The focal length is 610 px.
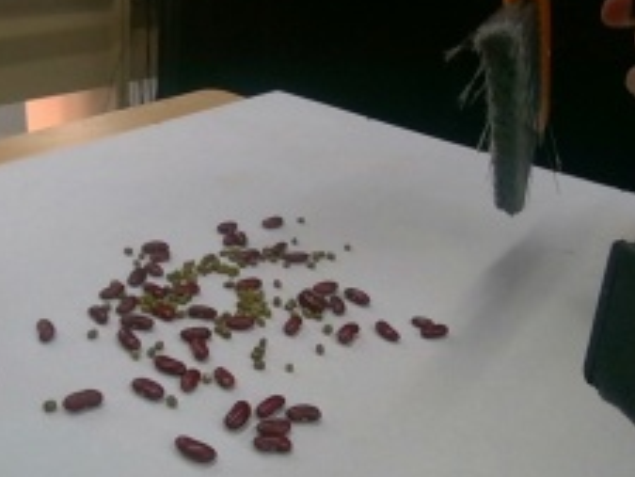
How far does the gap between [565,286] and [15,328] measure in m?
0.330

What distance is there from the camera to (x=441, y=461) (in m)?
0.263

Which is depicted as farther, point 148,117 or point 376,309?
point 148,117

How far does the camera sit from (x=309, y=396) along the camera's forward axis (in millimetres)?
284

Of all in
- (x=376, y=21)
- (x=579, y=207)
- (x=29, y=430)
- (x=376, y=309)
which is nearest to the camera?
(x=29, y=430)

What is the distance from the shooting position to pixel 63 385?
26.1cm

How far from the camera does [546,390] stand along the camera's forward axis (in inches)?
12.43

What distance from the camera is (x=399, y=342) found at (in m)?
0.332

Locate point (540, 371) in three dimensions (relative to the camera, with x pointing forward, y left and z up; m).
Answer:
(0.329, -0.111, -0.067)

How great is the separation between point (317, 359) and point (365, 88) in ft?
3.017

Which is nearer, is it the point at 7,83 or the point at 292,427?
the point at 292,427

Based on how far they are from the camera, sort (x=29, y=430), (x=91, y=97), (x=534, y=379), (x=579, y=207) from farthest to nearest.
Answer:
1. (x=91, y=97)
2. (x=579, y=207)
3. (x=534, y=379)
4. (x=29, y=430)

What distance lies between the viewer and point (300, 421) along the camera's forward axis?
268 mm

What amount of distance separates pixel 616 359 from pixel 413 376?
221 millimetres

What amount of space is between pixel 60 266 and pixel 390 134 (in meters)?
0.396

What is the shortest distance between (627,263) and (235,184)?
1.338ft

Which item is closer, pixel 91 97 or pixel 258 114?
pixel 258 114

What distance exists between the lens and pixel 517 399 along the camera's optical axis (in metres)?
0.307

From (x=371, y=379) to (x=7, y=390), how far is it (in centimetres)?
16.9

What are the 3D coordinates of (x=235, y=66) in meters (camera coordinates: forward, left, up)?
(1.406, 0.191, 0.396)

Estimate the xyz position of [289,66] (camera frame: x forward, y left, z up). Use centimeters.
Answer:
(128.3, 6.3, 35.6)

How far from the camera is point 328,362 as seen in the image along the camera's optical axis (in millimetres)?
308

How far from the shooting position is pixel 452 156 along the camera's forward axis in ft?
2.000
